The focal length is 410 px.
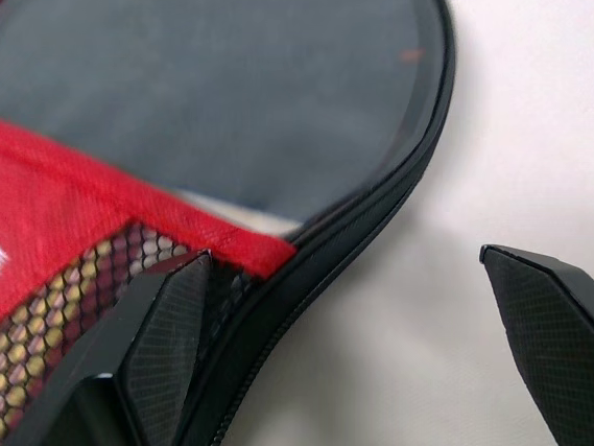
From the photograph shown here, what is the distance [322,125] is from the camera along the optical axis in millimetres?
131

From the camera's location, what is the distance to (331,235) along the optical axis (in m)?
0.11

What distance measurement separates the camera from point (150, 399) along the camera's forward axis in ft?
0.21

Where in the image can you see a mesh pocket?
(48,353)

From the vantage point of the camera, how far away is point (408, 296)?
0.12 meters

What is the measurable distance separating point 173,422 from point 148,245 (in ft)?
0.15

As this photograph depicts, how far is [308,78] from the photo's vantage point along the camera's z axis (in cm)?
14.2

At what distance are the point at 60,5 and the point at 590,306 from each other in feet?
0.70

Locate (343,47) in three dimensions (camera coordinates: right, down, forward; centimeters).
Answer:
(1.7, -6.3, 14.7)

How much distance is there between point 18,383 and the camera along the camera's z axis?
3.68 inches

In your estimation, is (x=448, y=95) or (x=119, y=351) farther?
(x=448, y=95)

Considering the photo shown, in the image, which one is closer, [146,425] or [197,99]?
[146,425]

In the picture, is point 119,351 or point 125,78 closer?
point 119,351

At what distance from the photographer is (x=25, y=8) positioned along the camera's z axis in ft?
0.58

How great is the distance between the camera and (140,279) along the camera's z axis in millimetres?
76

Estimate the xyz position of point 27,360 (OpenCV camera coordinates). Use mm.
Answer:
(-63, 32, 95)

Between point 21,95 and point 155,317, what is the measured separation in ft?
0.44

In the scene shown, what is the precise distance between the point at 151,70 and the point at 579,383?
15.6cm
